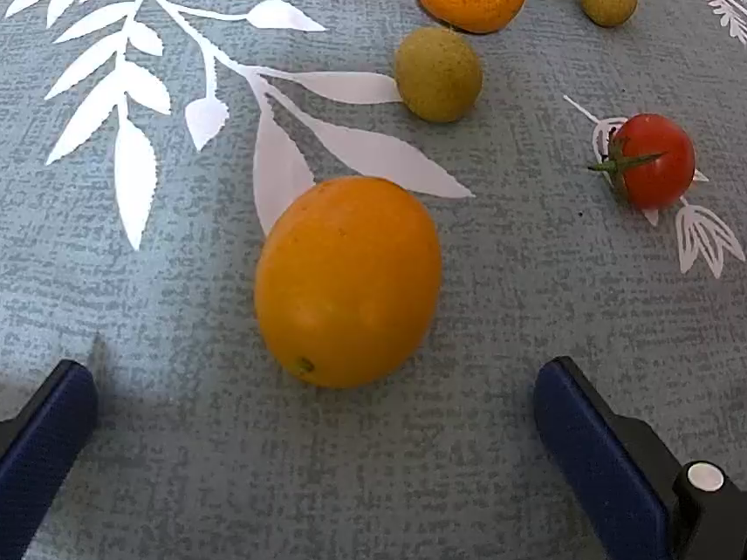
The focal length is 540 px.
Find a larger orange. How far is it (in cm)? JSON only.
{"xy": [347, 283], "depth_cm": 9.2}
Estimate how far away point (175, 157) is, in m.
0.15
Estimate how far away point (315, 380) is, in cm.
9.9
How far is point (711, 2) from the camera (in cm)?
20.2
